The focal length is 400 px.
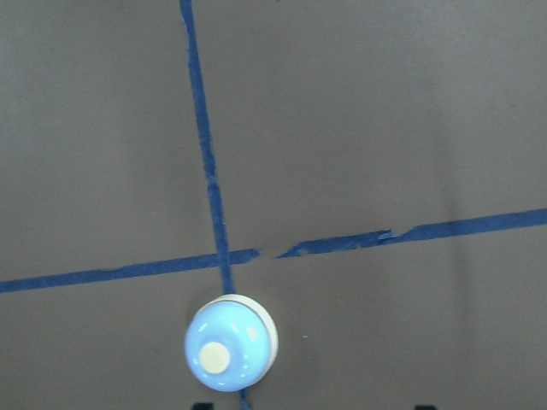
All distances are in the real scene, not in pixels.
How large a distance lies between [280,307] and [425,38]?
0.211m

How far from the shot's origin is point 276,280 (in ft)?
0.935

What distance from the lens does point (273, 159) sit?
11.34 inches

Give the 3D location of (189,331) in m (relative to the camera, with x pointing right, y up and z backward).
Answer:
(-0.057, -0.085, -0.263)

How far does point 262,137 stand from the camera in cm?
29.0

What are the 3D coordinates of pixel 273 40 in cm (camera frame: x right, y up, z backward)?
(0.0, 12.0, -29.0)

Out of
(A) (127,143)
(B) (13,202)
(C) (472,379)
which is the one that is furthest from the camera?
(B) (13,202)

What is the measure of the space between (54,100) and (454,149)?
1.039 feet

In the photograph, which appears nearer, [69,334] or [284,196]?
[284,196]

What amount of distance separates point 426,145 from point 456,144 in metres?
0.019

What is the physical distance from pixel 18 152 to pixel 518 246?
0.393 meters

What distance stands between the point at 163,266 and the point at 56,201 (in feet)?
0.364

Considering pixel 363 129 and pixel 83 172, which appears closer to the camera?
pixel 363 129

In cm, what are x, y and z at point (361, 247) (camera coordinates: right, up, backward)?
(6.0, -3.0, -27.2)

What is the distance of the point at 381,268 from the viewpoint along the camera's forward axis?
26.9cm

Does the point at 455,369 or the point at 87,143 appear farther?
the point at 87,143

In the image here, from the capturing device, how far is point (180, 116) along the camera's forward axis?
0.306 metres

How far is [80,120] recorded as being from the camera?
326 millimetres

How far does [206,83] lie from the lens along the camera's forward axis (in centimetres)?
30.1

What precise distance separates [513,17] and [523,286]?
173 mm

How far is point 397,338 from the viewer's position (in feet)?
0.870

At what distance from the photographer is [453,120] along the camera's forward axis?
0.261 m

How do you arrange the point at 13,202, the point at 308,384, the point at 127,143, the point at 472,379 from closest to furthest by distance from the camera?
the point at 472,379
the point at 308,384
the point at 127,143
the point at 13,202
